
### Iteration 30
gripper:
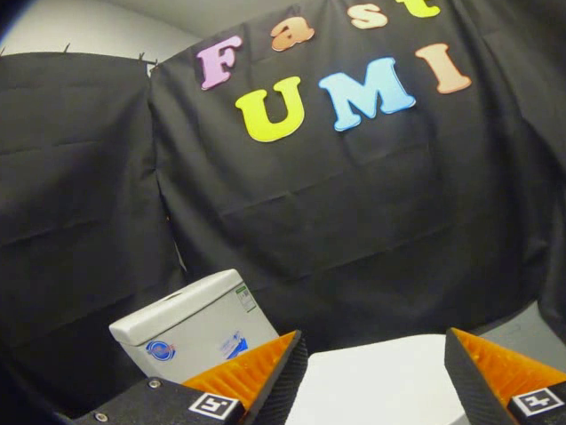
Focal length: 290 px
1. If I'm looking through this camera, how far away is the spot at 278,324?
approximately 1.23 metres
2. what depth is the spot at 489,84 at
approximately 0.89 metres
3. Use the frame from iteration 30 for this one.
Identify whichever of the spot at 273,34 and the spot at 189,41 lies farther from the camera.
the spot at 189,41
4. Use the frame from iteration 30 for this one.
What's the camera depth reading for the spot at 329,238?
approximately 1.13 metres

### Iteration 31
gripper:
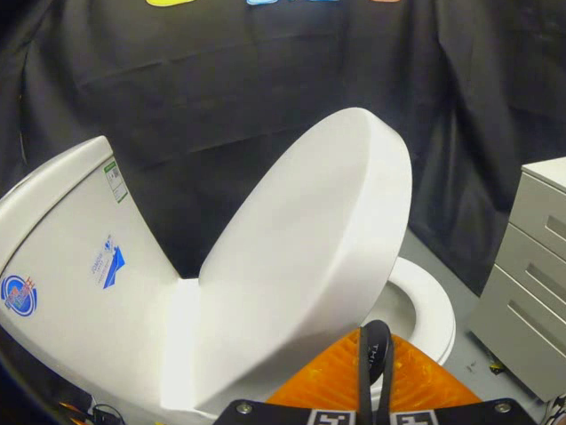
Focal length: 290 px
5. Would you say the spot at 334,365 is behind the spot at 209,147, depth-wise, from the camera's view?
nope
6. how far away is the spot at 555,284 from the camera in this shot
approximately 0.31 metres
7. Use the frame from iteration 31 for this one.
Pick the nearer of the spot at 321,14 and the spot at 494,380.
the spot at 494,380
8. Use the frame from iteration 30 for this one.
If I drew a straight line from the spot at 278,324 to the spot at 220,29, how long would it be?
approximately 3.58 metres
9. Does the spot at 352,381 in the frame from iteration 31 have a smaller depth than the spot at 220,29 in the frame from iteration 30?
yep
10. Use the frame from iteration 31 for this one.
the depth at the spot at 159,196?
approximately 0.98 metres
